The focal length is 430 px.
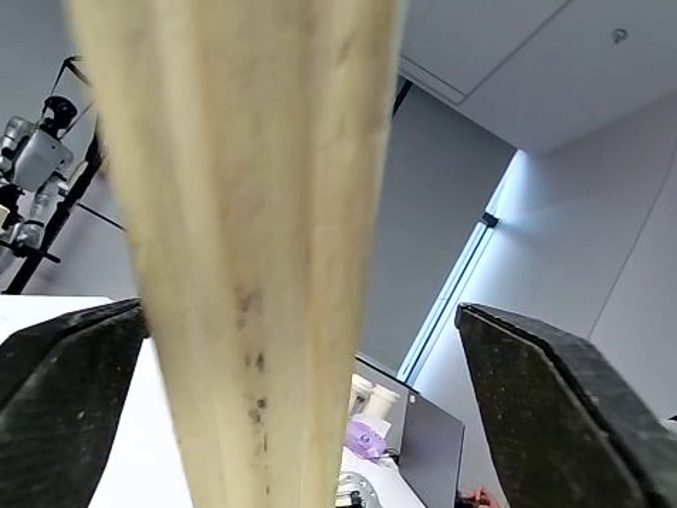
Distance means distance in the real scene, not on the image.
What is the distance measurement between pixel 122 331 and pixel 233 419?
1.08 inches

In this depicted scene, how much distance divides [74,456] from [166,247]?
0.125 feet

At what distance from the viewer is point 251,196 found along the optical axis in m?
0.060

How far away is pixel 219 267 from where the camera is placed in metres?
0.064

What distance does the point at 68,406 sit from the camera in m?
0.065

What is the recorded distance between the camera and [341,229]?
0.216 ft

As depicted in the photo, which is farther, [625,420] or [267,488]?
[267,488]

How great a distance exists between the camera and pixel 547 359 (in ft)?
0.224

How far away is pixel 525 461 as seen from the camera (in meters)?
0.072

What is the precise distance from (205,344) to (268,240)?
0.023 metres

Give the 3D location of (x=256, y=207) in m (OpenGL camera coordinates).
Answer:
(-0.012, 0.006, -0.060)

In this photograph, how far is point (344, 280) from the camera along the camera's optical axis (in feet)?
0.230

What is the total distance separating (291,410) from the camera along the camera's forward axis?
8.1 cm

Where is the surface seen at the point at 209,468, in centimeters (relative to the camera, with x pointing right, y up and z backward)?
(-2.7, -4.5, -8.7)

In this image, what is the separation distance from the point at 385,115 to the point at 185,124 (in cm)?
2.7

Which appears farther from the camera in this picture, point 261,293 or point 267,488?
point 267,488

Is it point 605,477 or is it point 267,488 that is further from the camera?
point 267,488

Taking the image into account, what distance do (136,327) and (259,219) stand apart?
4.3cm

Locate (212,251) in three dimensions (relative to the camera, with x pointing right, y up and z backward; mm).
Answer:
(-19, 0, -63)

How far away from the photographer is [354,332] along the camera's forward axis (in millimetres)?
78
